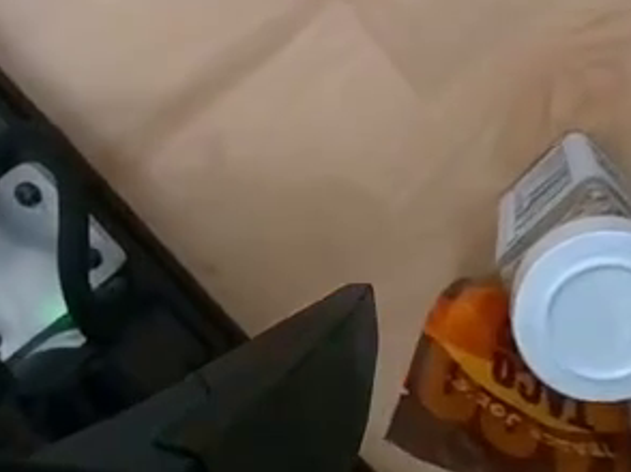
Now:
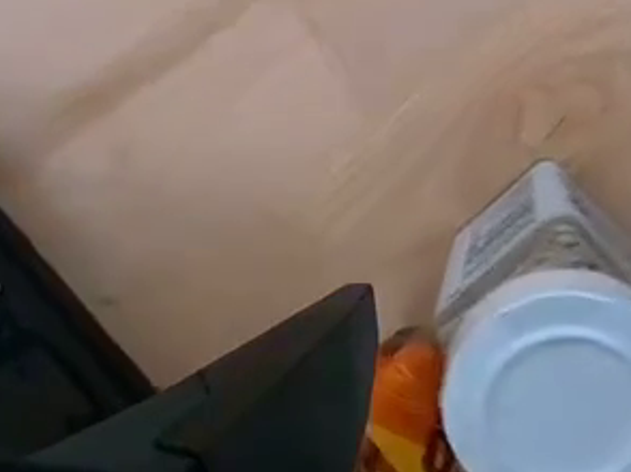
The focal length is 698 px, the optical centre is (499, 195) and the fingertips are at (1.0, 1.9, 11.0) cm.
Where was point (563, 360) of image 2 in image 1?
[602, 283]
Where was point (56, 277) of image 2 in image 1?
[166, 251]
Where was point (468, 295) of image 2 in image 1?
[523, 242]
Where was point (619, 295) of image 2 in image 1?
out of view
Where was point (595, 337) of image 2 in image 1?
[626, 264]
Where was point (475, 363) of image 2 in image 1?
[535, 288]
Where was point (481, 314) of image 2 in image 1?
[535, 255]
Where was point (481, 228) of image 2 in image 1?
[526, 190]
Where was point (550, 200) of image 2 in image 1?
[582, 165]
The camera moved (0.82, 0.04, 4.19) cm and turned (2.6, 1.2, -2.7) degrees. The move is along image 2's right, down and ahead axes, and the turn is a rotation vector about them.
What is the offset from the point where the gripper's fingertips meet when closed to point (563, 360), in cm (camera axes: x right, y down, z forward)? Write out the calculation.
In image 1: (602, 283)
Lens distortion: small
Without the rotation = (602, 283) rotated by (-2.6, -1.2, 2.7) degrees = (583, 320)
Parallax in y = 320 - 360 = -40 px
Pixels from centre = 320 - 195 = 125 px
Depth = (focal length × move down - pixels from centre × move ahead) / parallax = (698 × 0.04 - 125 × 4.19) / (-40) = (27.92 - 523.75) / (-40) = -495.83 / (-40) = 12.4 cm
Right of the camera = (x - centre x) × depth / focal length = (563 - 499) × 12.4 / 698 = 1.1 cm
Down from the camera = (y - centre y) × depth / focal length = (360 - 195) × 12.4 / 698 = 2.9 cm
Offset = (right, down, depth) - fingertips = (1.1, 2.9, 12.4) - (1.0, 1.9, 11.0) = (0.1, 1.0, 1.4) cm
Between the fingers? maybe
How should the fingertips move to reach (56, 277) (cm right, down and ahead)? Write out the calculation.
In image 1: (166, 251)
Lens distortion: small
Without the rotation = (166, 251) rotated by (-2.6, -1.2, 2.7) degrees = (143, 267)
Parallax in x = 143 - 56 = 87 px
Pixels from centre = 143 - 499 = -356 px
Depth = (focal length × move right - pixels from centre × move ahead) / parallax = (698 × 0.82 - (-356) × 4.19) / 87 = (572.36 - (-1491.64)) / 87 = 2064 / 87 = 23.7 cm
Right of the camera ≈ -15.2 cm
Down from the camera ≈ 2.8 cm
Offset = (right, down, depth) - fingertips = (-15.2, 2.8, 23.7) - (1.0, 1.9, 11.0) = (-16.2, 0.9, 12.7) cm
Between the fingers? no
